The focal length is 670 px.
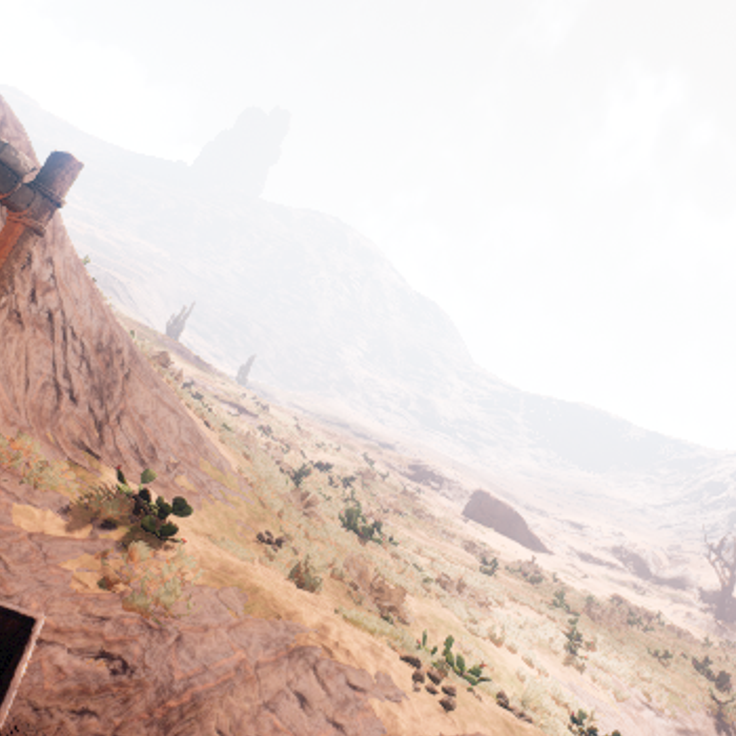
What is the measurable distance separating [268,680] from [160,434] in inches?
226

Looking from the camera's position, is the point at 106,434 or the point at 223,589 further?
the point at 106,434

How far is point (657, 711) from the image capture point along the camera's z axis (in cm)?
1630

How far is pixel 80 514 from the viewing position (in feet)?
26.6

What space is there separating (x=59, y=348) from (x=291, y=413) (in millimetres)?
53933

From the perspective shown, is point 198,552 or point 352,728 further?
point 198,552

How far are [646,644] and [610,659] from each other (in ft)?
22.7

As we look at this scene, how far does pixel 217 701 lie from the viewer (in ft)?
20.5

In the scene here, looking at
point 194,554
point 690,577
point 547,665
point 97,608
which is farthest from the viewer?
point 690,577

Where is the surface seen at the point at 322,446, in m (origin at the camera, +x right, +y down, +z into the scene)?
(-2.56, 4.45, 42.30)

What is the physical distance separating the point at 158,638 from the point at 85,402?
437cm

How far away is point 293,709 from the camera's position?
6370 millimetres

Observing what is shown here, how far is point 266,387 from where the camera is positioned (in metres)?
79.0

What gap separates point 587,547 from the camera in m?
60.9

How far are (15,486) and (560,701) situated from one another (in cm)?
889

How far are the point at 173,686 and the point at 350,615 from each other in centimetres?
292

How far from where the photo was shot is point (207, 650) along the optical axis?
6.70m

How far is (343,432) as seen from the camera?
6922 cm

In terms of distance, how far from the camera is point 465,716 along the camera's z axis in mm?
7215

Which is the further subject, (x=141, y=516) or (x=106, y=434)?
(x=106, y=434)

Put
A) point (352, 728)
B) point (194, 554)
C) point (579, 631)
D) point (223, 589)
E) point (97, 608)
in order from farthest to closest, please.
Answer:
1. point (579, 631)
2. point (194, 554)
3. point (223, 589)
4. point (97, 608)
5. point (352, 728)

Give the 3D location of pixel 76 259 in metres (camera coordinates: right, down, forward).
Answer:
(-4.62, -1.81, 10.99)

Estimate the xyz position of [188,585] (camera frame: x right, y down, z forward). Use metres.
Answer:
(-1.84, 2.19, 7.59)
